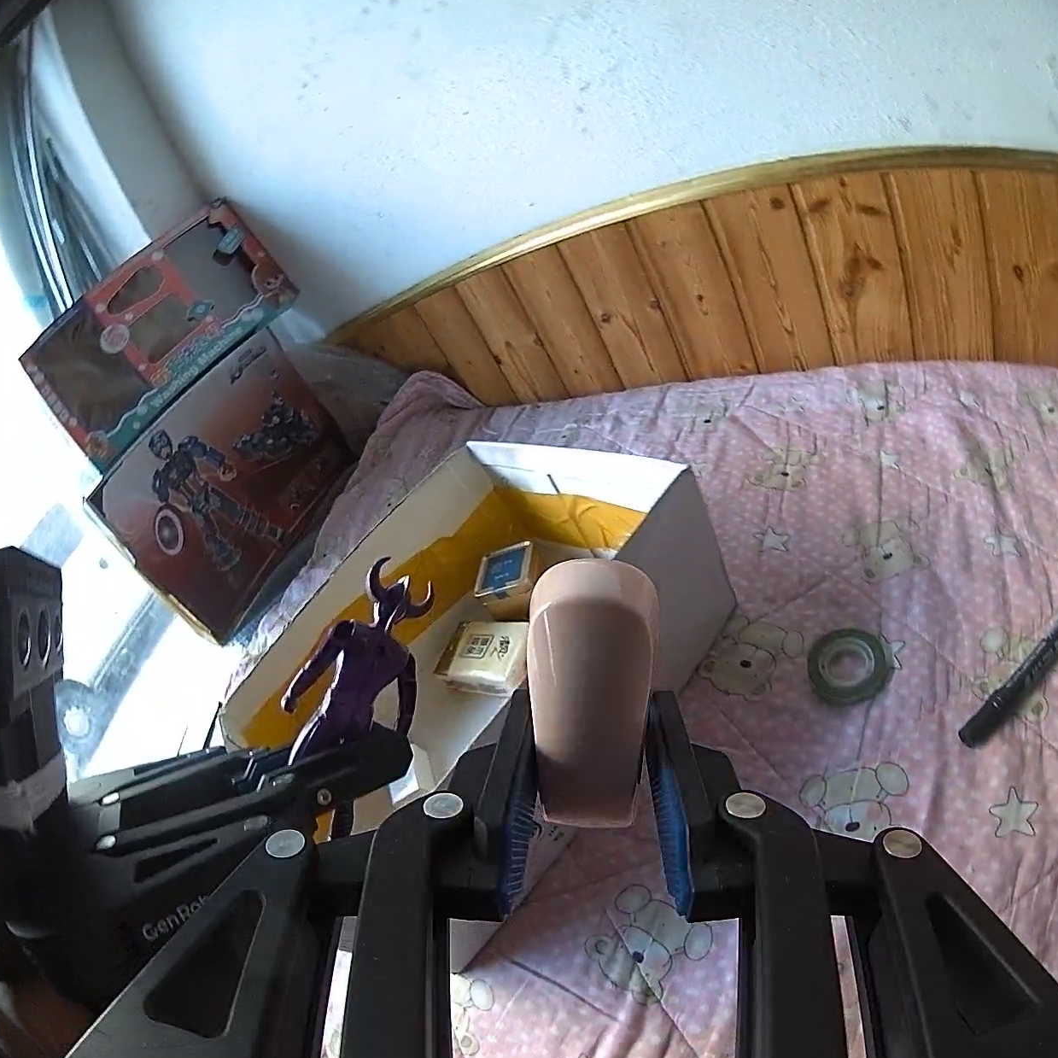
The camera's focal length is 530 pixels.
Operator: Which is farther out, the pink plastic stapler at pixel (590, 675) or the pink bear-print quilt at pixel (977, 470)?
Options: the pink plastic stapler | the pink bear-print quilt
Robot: the pink bear-print quilt
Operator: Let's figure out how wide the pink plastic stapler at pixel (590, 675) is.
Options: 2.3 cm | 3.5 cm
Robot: 2.3 cm
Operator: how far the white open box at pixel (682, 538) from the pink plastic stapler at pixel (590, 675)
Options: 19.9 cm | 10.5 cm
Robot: 19.9 cm
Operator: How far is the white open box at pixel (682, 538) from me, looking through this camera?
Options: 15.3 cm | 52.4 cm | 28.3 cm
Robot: 28.3 cm
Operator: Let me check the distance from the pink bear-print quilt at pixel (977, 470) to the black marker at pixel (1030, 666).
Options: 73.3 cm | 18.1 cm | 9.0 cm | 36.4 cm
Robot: 18.1 cm
